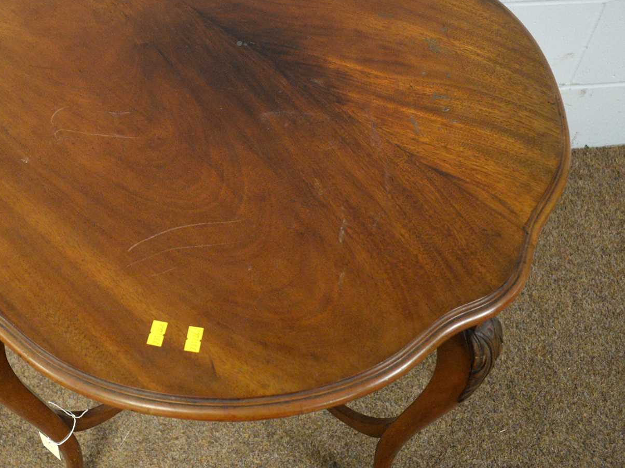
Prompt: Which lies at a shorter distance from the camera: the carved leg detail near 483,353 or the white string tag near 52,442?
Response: The carved leg detail

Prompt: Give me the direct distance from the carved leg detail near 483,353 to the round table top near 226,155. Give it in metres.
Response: 0.335 metres

